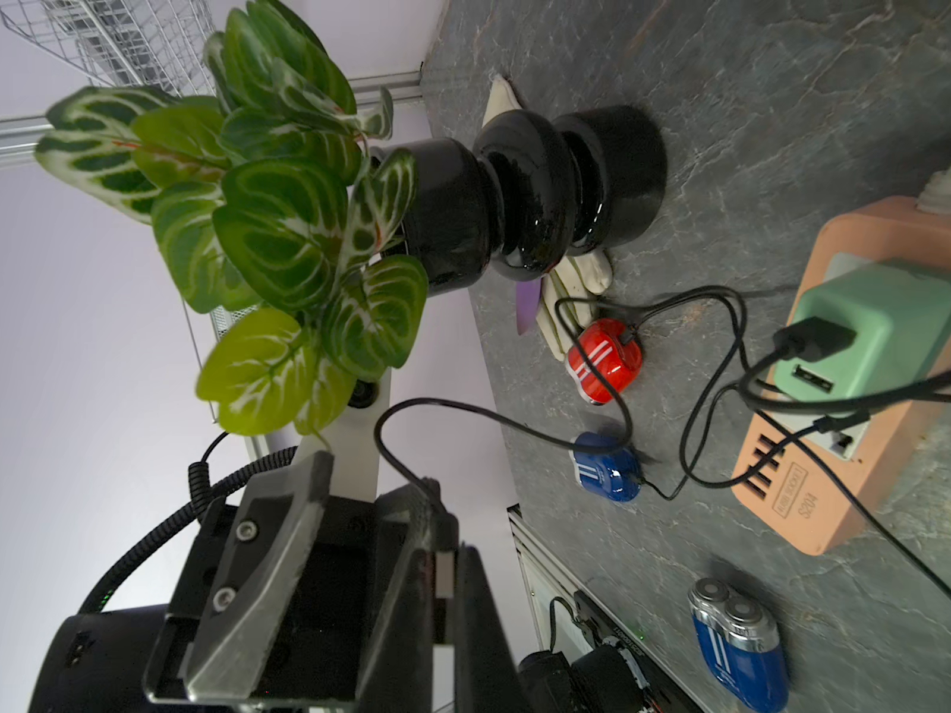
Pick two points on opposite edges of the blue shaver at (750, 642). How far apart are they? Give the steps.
Real span ~ 5.4 cm
Edges: (703, 654), (779, 636)
Span in the image = sqrt((779 - 703)**2 + (654 - 636)**2) = 78 px
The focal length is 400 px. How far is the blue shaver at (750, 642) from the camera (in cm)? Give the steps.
Depth = focal length * real span / span in the image = 400 * 5.4 / 78 = 27.7 cm
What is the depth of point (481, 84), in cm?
45.4
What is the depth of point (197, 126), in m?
0.151
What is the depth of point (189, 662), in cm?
12.5
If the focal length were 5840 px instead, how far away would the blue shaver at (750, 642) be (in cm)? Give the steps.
Depth = focal length * real span / span in the image = 5840 * 5.4 / 78 = 404.3 cm
